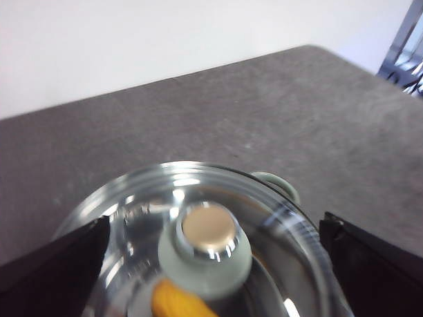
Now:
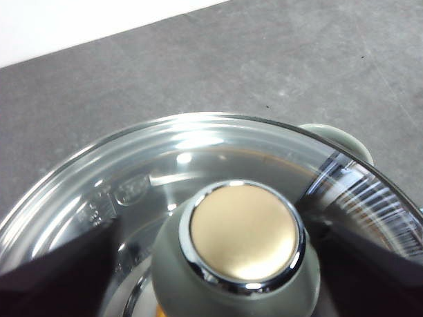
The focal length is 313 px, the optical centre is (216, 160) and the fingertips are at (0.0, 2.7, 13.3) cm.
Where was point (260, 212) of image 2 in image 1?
[218, 219]
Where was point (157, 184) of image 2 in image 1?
[155, 209]
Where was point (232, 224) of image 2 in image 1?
[204, 225]
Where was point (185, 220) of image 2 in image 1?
[179, 222]
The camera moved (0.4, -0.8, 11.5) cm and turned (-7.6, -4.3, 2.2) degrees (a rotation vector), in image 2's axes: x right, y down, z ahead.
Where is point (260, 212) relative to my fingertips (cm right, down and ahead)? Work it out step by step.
In image 1: (218, 219)
Lens distortion: small
Without the rotation = (218, 219) rotated by (7.6, 4.3, -2.2) degrees = (243, 176)
Parallax in y = 176 - 212 = -36 px
Pixels from centre = 176 - 160 = 16 px
Depth = (focal length * move down - pixels from centre * move ahead) / parallax = (313 * (-0.8) - 16 * 11.5) / (-36) = (-250.4 - 184) / (-36) = -434.4 / (-36) = 12.1 cm
Right of the camera = (x - centre x) * depth / focal length = (260 - 216) * 12.1 / 313 = 1.7 cm
Down from the camera = (y - centre y) * depth / focal length = (212 - 160) * 12.1 / 313 = 2.0 cm
Offset = (right, down, depth) - fingertips = (1.7, 2.0, 12.1) - (0.0, 2.7, 13.3) = (1.7, -0.7, -1.2) cm
If I closed now, would that point be between the fingertips? maybe
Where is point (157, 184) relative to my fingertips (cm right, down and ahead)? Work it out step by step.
In image 1: (155, 209)
Lens distortion: small
Without the rotation = (155, 209) rotated by (7.6, 4.3, -2.2) degrees = (181, 169)
Parallax in x = 181 - 157 = 24 px
Pixels from centre = 181 - 216 = -35 px
Depth = (focal length * move right - pixels from centre * move ahead) / parallax = (313 * 0.4 - (-35) * 11.5) / 24 = (125.2 - (-402.5)) / 24 = 527.7 / 24 = 22.0 cm
Right of the camera = (x - centre x) * depth / focal length = (157 - 216) * 22.0 / 313 = -4.1 cm
Down from the camera = (y - centre y) * depth / focal length = (184 - 160) * 22.0 / 313 = 1.7 cm
Offset = (right, down, depth) - fingertips = (-4.1, 1.7, 22.0) - (0.0, 2.7, 13.3) = (-4.1, -1.0, 8.7) cm
If I closed now, would that point be between the fingertips? no
